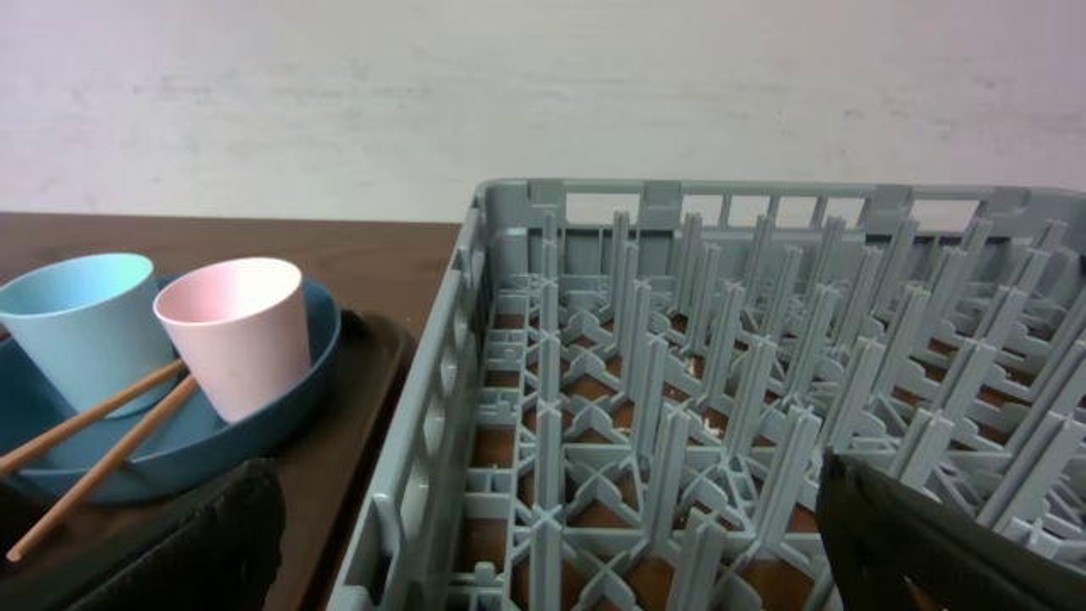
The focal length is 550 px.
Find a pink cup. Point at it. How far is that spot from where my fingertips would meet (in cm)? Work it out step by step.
Where the fingertips would meet: at (536, 505), depth ≈ 9.5 cm
Pink cup: at (250, 289), depth ≈ 33.4 cm
Forward = object depth - fingertip depth = 33.4 - 9.5 = 23.9 cm
Right of the fingertips ≈ -17.5 cm
Down from the fingertips ≈ -4.3 cm
Straight-line distance = √(forward² + right² + down²) = √(23.9² + (-17.5)² + (-4.3)²) = 29.9 cm
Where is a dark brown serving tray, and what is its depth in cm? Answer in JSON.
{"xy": [326, 457], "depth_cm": 31.3}
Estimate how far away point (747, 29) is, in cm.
50.2
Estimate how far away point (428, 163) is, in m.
0.581
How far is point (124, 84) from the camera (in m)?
0.558
